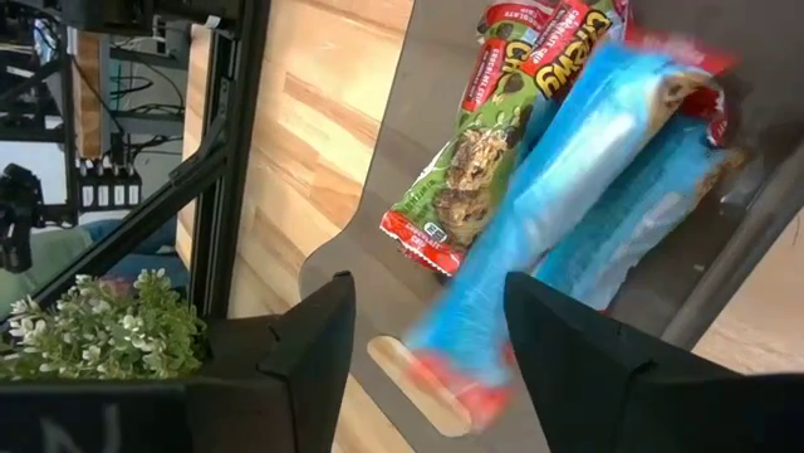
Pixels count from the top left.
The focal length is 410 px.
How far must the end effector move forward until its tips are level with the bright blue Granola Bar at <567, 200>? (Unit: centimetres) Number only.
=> 3.8
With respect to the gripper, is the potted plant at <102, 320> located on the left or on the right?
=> left
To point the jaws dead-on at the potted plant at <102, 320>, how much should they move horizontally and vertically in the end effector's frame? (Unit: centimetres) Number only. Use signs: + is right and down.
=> -19.8, +9.1
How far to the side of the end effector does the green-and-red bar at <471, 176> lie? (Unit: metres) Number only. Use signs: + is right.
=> +0.017
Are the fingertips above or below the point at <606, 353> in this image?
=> above
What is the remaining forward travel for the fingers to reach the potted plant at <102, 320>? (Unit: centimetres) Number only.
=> 12.1
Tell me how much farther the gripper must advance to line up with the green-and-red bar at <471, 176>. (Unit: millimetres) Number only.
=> 63
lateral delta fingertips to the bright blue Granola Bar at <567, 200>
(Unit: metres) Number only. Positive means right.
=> +0.046
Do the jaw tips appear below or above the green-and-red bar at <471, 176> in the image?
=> below
